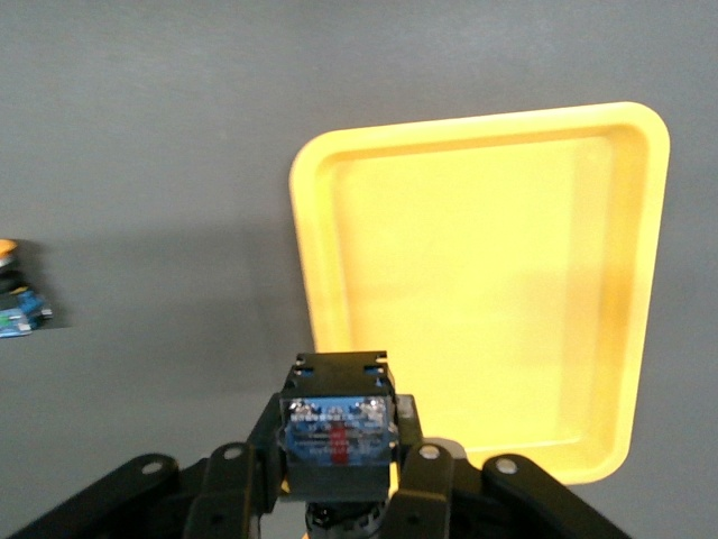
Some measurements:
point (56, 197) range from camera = 342 millimeters
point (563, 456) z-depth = 411 millimeters
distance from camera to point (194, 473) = 117 millimeters
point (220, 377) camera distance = 398 millimeters
